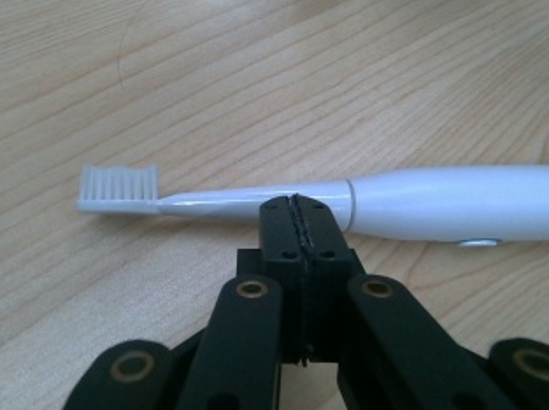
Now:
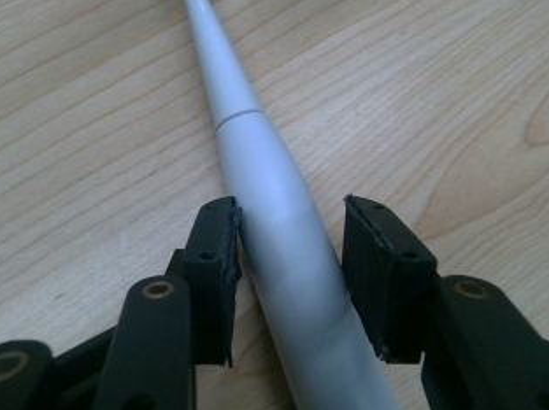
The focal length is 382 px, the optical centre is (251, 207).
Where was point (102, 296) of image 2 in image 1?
hidden
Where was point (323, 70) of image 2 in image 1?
[436, 53]
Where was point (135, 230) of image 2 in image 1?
[302, 167]
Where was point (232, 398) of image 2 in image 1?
hidden
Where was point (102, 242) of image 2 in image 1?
[274, 176]
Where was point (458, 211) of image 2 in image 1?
out of view
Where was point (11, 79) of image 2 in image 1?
[182, 50]
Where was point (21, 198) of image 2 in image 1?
[200, 140]
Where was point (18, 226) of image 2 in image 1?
[199, 162]
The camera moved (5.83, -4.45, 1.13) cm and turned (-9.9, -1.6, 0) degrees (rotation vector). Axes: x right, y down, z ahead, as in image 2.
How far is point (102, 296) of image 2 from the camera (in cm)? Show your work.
Same point in image 1: hidden, so can't triangulate
Depth by eye ≈ 11.5 cm
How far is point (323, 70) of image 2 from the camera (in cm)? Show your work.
Same point in image 1: (436, 53)
Lens distortion: small
Corrected for the turn = (436, 53) rotated by (9.9, 1.6, 0) degrees = (467, -34)
Disparity in x = 467 - 323 = 144 px
Pixels from centre = 467 - 251 = 216 px
Depth = (focal length · move right - pixels from centre · move ahead) / disparity = (382 · 5.83 - 216 · 1.13) / 144 = (2227.06 - 244.08) / 144 = 1982.98 / 144 = 13.8 cm
